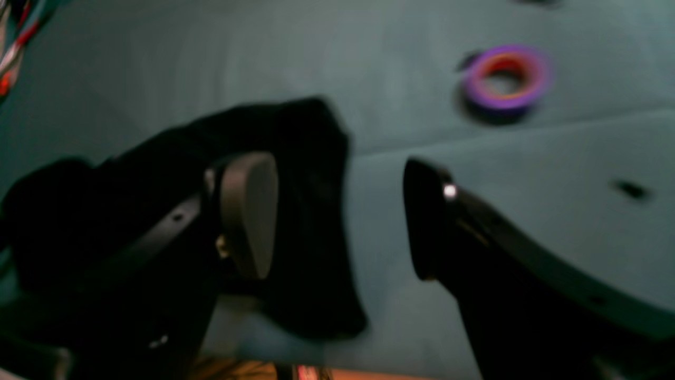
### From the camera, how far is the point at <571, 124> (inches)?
~7.9 in.

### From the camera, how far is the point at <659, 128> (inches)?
~7.3 in.

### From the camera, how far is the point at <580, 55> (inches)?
~8.2 in.

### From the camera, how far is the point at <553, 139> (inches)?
~8.0 in.

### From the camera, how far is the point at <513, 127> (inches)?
~8.4 in.

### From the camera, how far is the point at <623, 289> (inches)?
~6.8 in.

